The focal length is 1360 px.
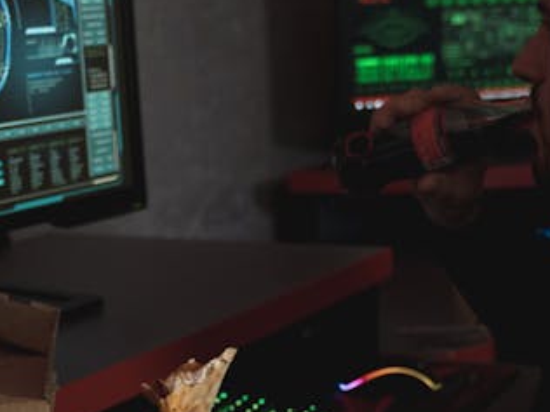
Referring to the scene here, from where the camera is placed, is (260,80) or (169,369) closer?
(169,369)

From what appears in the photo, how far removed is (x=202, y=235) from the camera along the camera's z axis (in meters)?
2.53

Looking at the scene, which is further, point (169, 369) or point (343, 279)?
point (343, 279)

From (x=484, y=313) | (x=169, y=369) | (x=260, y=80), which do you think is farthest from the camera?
(x=260, y=80)

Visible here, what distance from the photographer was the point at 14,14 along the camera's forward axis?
1.45m

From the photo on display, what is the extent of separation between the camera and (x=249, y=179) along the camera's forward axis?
8.84ft

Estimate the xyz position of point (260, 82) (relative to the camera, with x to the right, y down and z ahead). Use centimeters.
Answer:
(-3, -24, 271)

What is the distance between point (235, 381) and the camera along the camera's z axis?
4.77 ft

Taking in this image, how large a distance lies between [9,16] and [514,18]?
163cm

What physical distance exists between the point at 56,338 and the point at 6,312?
7 cm

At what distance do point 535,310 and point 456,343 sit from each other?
0.50 m

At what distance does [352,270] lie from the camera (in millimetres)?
1633

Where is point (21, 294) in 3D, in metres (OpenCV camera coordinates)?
(-0.27, 0.10, 1.47)

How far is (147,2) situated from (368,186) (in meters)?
0.90

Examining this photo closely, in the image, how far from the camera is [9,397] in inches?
39.8

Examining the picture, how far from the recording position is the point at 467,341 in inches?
78.3

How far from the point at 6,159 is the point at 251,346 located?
35cm

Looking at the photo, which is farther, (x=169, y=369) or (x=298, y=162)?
(x=298, y=162)

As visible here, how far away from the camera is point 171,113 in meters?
2.40

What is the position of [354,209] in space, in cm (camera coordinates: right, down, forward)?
(17, 1, 284)

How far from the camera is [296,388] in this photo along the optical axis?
144 cm

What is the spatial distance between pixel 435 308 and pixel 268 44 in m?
0.72

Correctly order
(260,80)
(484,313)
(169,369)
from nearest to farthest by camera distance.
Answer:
(169,369), (484,313), (260,80)
